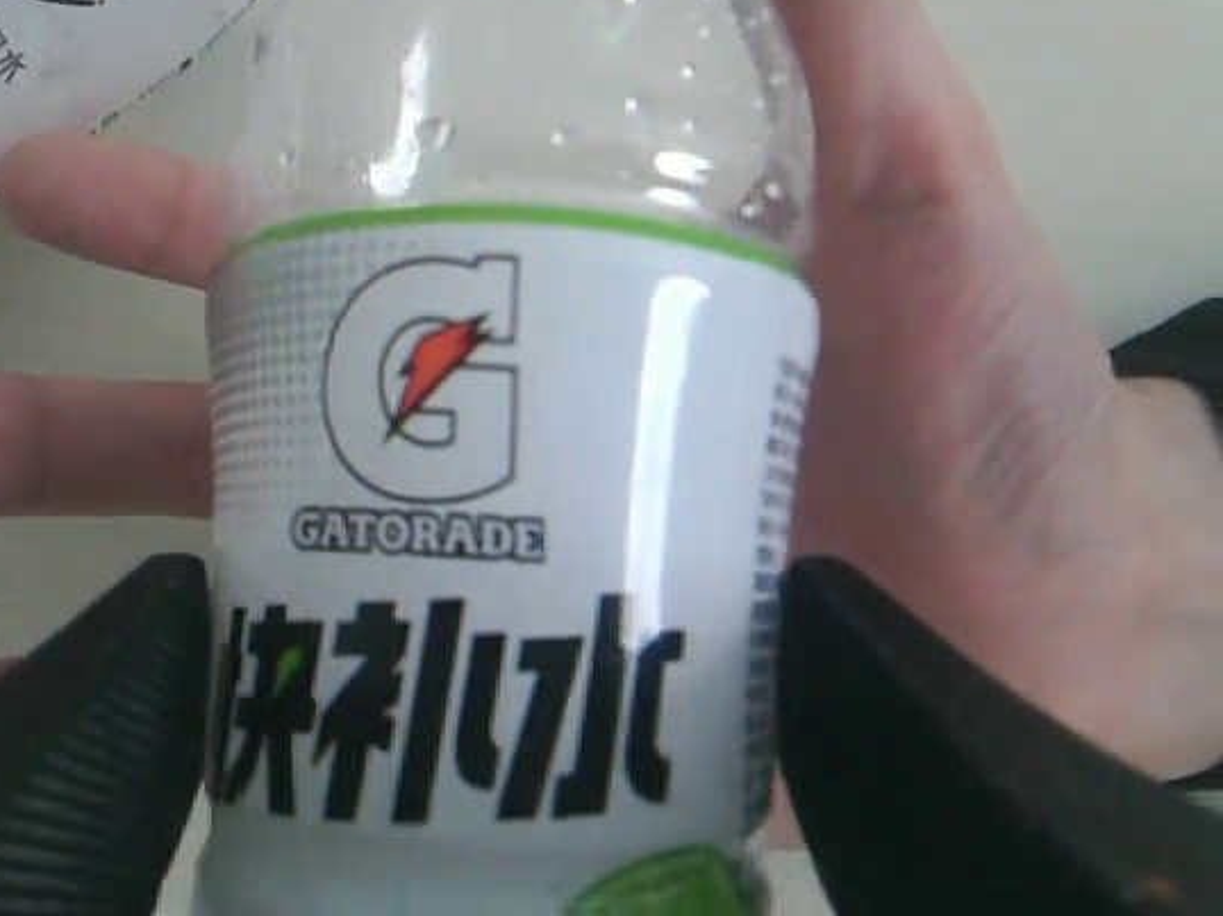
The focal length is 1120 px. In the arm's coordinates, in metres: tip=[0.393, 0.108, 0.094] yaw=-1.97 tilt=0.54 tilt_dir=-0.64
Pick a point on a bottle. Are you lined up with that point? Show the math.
Bottle: pixel (512, 314)
Where the gripper would land: (506, 640)
Gap right in the image ≈ -0.006 m
Gap up in the image ≈ 0.030 m
Image right, in the arm's axes = (cos(yaw), sin(yaw)) = (cos(-1.97), sin(-1.97)) = (-0.389, -0.921)
Image up, in the arm's axes = (-sin(yaw), cos(yaw)) = (0.921, -0.389)
Move = gap right × image right + gap up × image up = -0.006 × (-0.389, -0.921) + 0.030 × (0.921, -0.389) = (0.030, -0.006) m
Target = tip + move = (0.393, 0.108) + (0.030, -0.006) = (0.423, 0.102) m
Distance to move = √(0.030² + (-0.006)²) = 0.031 m
Lined up (within 0.02 m)? 0.031 ≥ 0.02, so no
